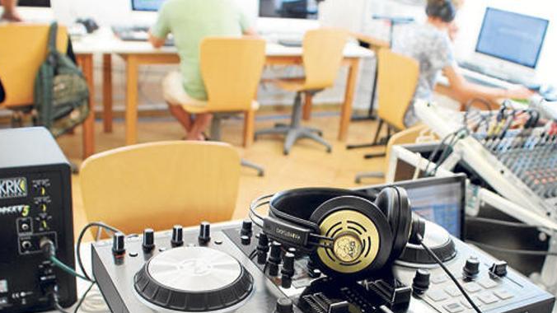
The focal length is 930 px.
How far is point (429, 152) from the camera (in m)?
1.993
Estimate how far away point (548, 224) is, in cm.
173.6
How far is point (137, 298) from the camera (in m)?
1.261
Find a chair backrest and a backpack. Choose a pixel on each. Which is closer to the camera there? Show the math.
Chair backrest: at (161, 185), depth ≈ 191.8 cm
Backpack: at (59, 91), depth ≈ 325.6 cm
Compare the depths: 191.8 < 325.6
Closer to the camera: chair backrest
